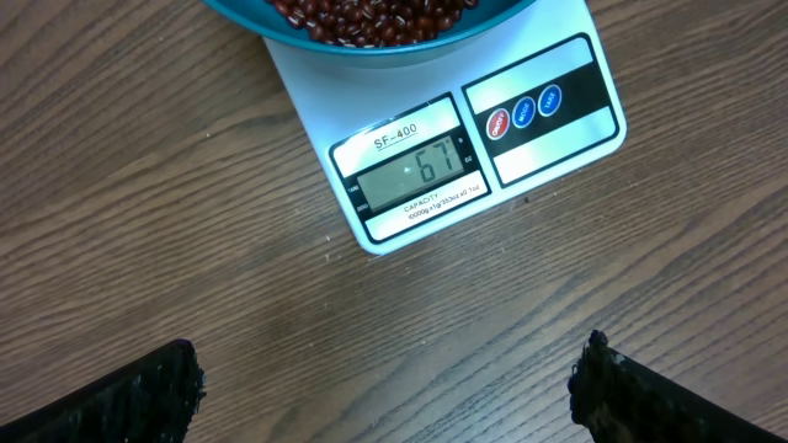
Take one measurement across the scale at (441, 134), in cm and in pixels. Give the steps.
True size ≈ 15.1 cm
Opposite edges: (317, 151), (594, 30)
Size in pixels = √((594 - 317)² + (151 - 30)²) = 302 px
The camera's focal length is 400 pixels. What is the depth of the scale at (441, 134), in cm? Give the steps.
Distance from the camera = focal length · true size / size in pixels = 400 · 15.1 / 302 = 20.0 cm
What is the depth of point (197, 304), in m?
0.226
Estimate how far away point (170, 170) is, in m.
0.222
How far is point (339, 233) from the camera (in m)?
0.224
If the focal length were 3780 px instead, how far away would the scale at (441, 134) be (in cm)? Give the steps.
Distance from the camera = focal length · true size / size in pixels = 3780 · 15.1 / 302 = 189.0 cm
